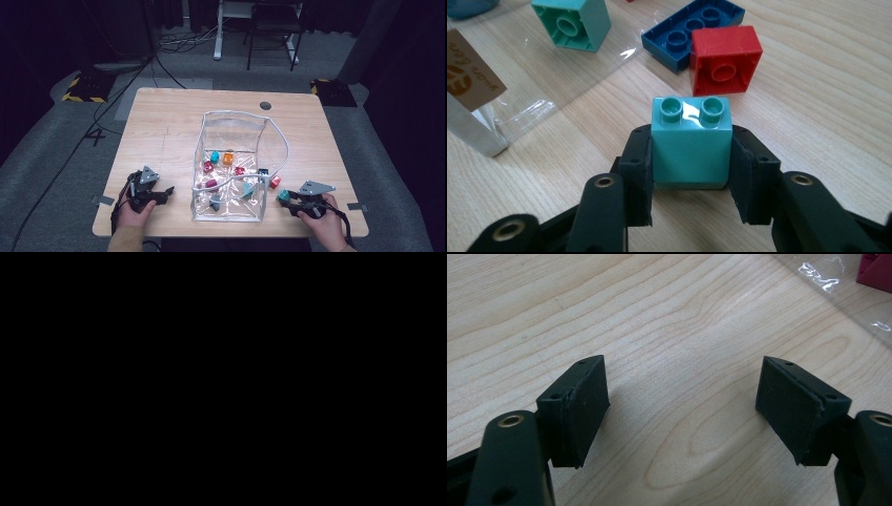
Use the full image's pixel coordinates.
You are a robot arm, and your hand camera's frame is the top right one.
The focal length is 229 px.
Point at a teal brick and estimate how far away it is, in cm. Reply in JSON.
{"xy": [690, 142], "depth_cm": 8.2}
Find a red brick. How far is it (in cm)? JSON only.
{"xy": [725, 54], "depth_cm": 10.7}
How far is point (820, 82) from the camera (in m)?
0.14
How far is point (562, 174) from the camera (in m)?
0.11
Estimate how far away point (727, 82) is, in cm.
12.9
